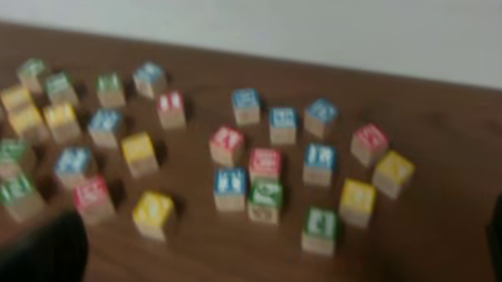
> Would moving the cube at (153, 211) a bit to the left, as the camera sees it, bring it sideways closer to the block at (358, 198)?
no
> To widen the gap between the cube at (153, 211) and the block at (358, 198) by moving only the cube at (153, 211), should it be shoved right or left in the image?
left
